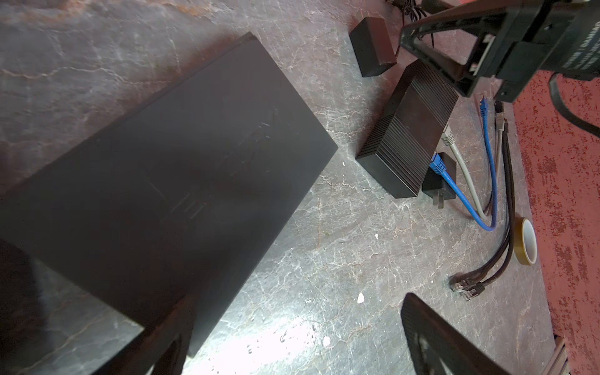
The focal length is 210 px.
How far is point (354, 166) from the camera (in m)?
0.22
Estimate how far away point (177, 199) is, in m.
0.11
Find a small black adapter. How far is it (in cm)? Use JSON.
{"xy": [436, 188], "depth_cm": 26.0}
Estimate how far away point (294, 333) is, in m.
0.16
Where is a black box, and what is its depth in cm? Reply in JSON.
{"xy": [369, 38], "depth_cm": 22.7}
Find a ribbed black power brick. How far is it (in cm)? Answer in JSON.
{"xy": [394, 155], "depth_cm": 20.9}
